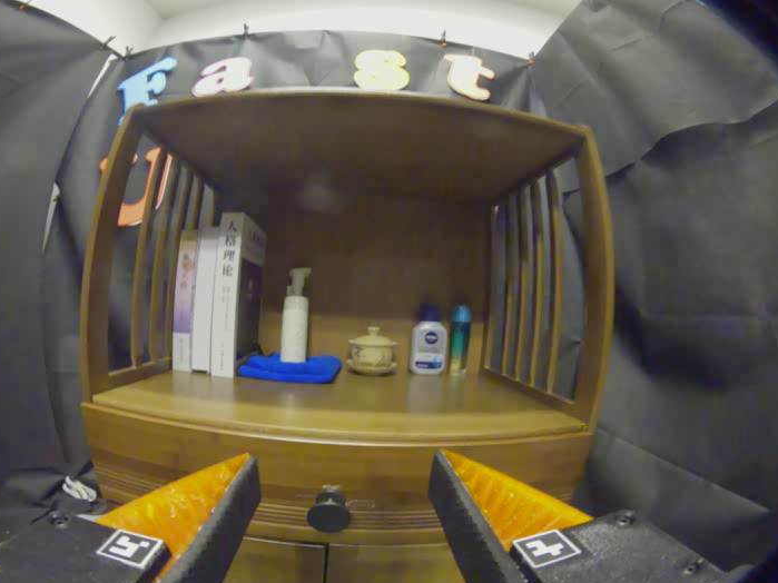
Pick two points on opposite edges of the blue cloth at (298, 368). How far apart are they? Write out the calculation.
Physical span ≈ 14.9 cm
Opposite edges: (239, 367), (338, 369)
Apparent span = √((338 - 239)² + (369 - 367)²) = 99 px
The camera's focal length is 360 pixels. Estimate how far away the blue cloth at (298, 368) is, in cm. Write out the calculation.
Depth = focal length · physical span / apparent span = 360 · 14.9 / 99 = 54.2 cm
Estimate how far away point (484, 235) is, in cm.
67.5
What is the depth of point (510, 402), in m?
0.417
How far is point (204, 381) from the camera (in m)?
0.453
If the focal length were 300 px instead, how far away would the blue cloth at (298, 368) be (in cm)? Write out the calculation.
Depth = focal length · physical span / apparent span = 300 · 14.9 / 99 = 45.2 cm
